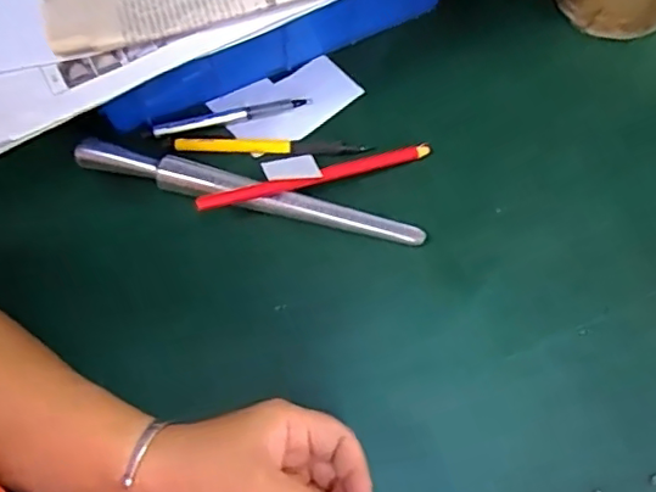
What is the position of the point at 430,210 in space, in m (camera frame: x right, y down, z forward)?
(0.071, -0.025, 0.474)

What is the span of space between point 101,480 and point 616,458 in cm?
29.3

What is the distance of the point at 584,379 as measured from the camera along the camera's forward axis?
0.427 meters

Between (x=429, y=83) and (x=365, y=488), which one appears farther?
(x=429, y=83)

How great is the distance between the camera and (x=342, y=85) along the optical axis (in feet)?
1.721

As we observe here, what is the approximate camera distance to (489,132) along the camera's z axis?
504mm

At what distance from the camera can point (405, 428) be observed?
0.411 metres

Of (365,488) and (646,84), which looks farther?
(646,84)

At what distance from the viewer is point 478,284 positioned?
0.452 metres

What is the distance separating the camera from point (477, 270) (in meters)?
0.457

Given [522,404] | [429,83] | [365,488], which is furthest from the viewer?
[429,83]

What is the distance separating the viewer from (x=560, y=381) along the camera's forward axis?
42.4 cm

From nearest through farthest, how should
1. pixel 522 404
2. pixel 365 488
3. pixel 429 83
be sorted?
pixel 365 488 → pixel 522 404 → pixel 429 83

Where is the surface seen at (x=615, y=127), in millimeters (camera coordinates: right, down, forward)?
(216, -89, 513)

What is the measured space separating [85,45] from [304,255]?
191 millimetres

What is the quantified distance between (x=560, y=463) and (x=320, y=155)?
0.258 m

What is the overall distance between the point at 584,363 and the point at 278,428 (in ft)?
0.674

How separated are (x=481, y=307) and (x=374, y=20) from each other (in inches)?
9.08

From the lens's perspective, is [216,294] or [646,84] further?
[646,84]

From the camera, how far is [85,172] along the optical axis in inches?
19.08

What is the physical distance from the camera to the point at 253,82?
532 millimetres

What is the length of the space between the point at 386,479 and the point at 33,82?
0.323 m

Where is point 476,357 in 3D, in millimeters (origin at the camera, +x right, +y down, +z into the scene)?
(93, 70, 429)
